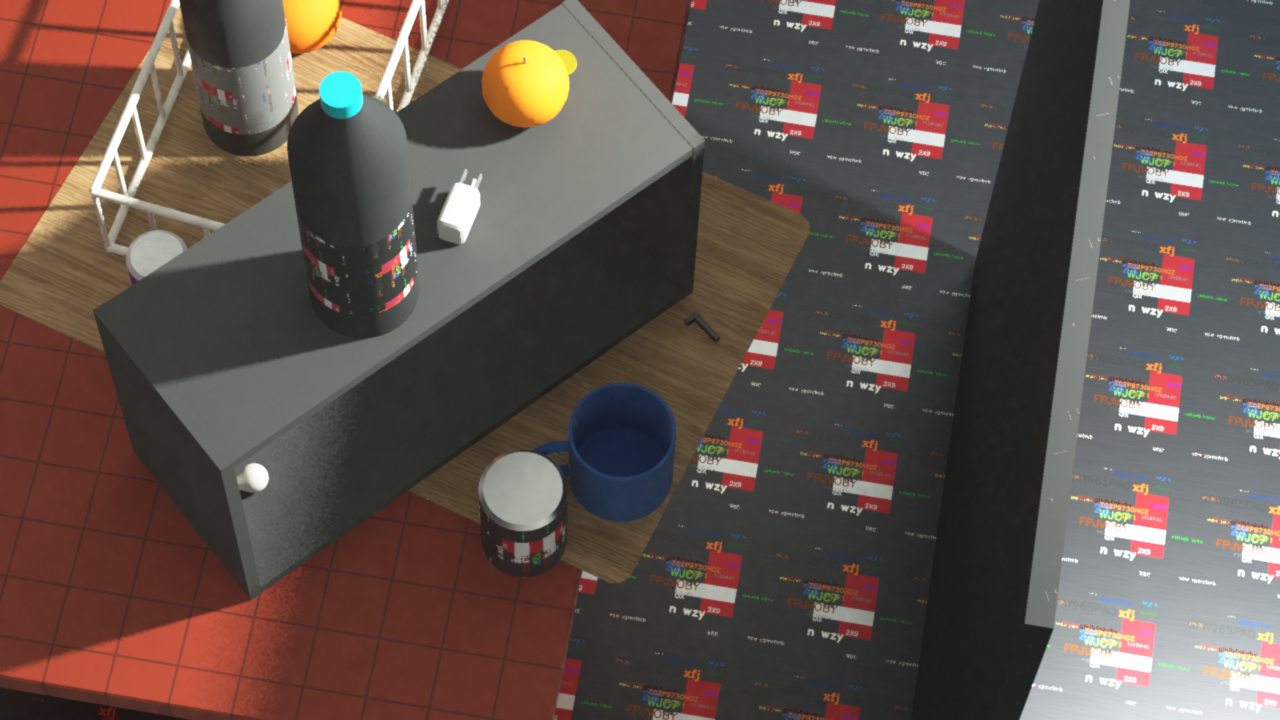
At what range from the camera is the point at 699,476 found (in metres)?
3.80

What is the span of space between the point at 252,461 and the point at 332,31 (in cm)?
42.4

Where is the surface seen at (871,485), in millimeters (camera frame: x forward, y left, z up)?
(3797, -271, -147)

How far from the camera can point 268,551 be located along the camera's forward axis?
2.77m

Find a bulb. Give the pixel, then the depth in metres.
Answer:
(252,478), 2.772 metres

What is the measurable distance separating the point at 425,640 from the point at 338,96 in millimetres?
615

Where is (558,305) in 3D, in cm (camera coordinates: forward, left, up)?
(287.8, 7.2, 4.8)

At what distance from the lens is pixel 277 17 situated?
2788 mm

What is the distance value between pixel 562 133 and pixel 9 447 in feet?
1.88

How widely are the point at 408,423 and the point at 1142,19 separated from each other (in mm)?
1587

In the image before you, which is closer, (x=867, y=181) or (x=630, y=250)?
(x=630, y=250)

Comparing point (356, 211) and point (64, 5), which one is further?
point (64, 5)

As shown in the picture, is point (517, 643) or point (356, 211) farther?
point (517, 643)

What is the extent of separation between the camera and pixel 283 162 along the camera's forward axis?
2.95 meters

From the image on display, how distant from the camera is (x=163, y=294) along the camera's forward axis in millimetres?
2583

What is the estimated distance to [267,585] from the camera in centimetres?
276.2

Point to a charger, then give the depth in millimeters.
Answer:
(459,211), 2588 millimeters

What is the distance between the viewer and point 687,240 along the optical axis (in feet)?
9.17

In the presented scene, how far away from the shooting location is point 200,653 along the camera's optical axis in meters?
2.74
